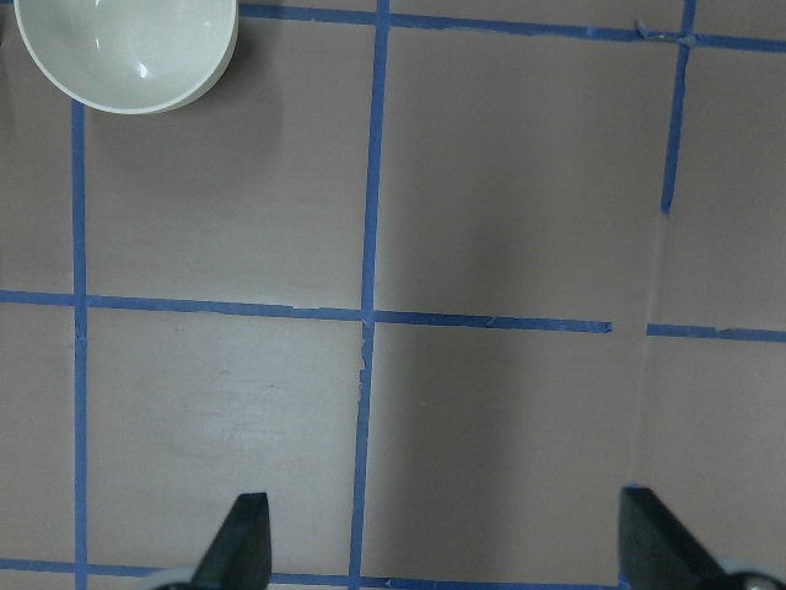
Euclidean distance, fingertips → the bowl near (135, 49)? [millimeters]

442

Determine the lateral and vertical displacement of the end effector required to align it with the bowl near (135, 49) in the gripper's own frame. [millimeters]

221 left, then 219 up

